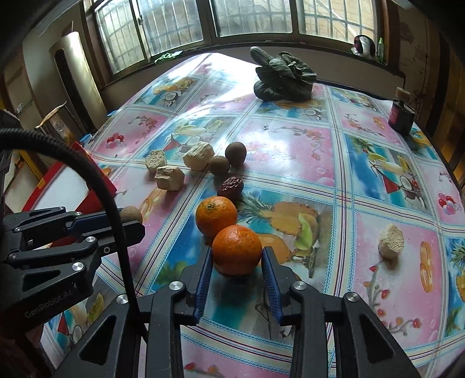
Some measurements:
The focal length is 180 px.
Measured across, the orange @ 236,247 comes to 1.3 in.
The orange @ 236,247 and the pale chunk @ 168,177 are 4.1 in apart.
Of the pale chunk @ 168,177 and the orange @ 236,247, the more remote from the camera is the pale chunk.
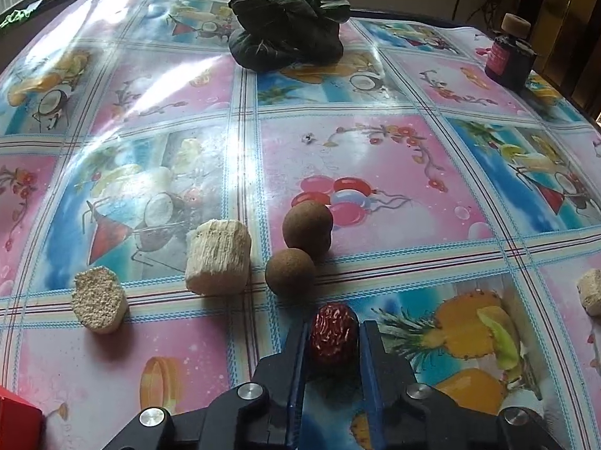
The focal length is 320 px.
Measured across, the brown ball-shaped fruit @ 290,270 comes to 0.8 in.
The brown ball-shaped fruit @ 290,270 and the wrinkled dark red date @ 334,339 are 1.3 in apart.
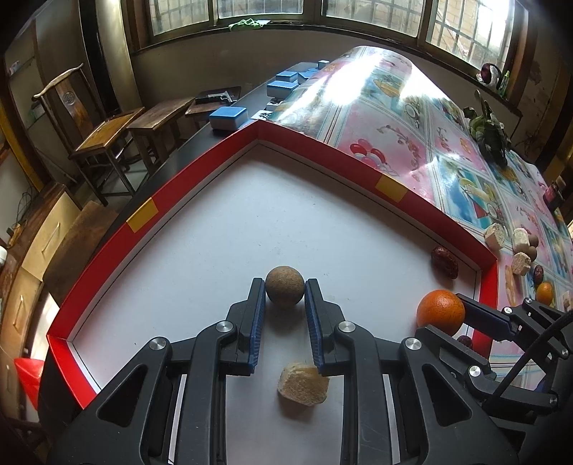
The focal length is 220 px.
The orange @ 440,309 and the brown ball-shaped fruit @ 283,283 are 3.9 in apart.
